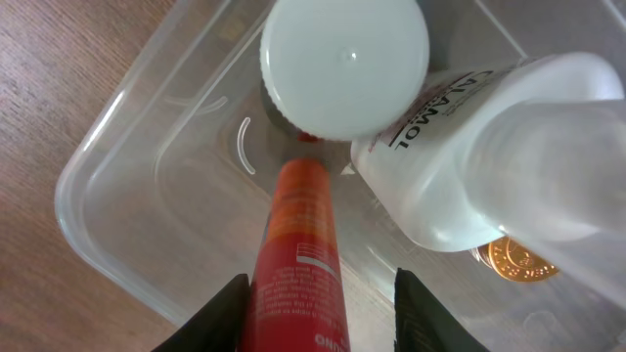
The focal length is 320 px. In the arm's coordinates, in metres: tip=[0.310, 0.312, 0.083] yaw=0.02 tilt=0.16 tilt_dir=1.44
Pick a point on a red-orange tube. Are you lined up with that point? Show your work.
Red-orange tube: pixel (297, 255)
Going straight down, the gripper lands at: (306, 193)
Error right in the picture: about -0.003 m
Error up in the picture: about 0.013 m, after correcting for the viewing angle (in raw pixels, the point is below the landing spot)
Picture right, in the arm's axes = (cos(yaw), sin(yaw)) = (cos(0.02), sin(0.02)) = (1.000, 0.020)
Picture up, in the arm's axes = (-sin(yaw), cos(yaw)) = (-0.020, 1.000)
Move = error right * picture right + error up * picture up = -0.003 * (1.000, 0.020) + 0.013 * (-0.020, 1.000) = (-0.003, 0.013) m
Target = tip + move = (0.310, 0.312) + (-0.003, 0.013) = (0.307, 0.325) m
Length of the move = sqrt((-0.003)^2 + 0.013^2) = 0.013 m
Lined up (within 0.02 m)? 0.013 < 0.02, so yes
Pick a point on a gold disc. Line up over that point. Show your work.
Gold disc: pixel (514, 259)
Going straight down, the gripper lands at: (306, 193)
Error right in the picture: about 0.088 m
Error up in the picture: about -0.011 m
Picture right, in the arm's axes = (cos(yaw), sin(yaw)) = (cos(0.02), sin(0.02)) = (1.000, 0.020)
Picture up, in the arm's axes = (-sin(yaw), cos(yaw)) = (-0.020, 1.000)
Move = error right * picture right + error up * picture up = 0.088 * (1.000, 0.020) + (-0.011) * (-0.020, 1.000) = (0.088, -0.009) m
Target = tip + move = (0.310, 0.312) + (0.088, -0.009) = (0.398, 0.303) m
Length of the move = sqrt(0.088^2 + (-0.009)^2) = 0.088 m
Lined up already (within 0.02 m)? 0.088 >= 0.02, so no
